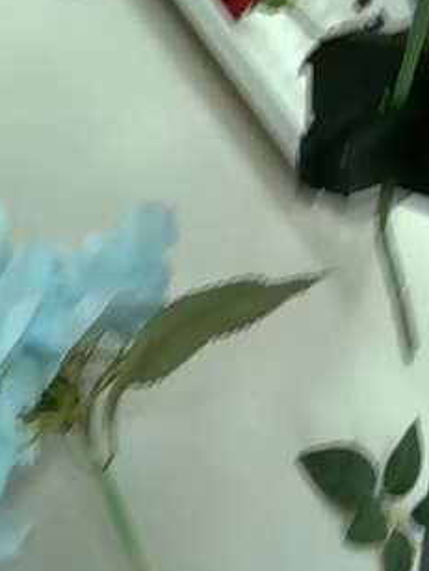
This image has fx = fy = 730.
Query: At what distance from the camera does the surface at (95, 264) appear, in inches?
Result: 11.2
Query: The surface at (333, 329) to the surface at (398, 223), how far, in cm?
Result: 24.9
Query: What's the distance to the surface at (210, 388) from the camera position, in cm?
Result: 45.3
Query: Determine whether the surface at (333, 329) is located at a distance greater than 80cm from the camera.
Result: no
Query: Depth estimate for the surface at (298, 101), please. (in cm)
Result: 71.3
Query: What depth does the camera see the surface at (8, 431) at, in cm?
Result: 23.8
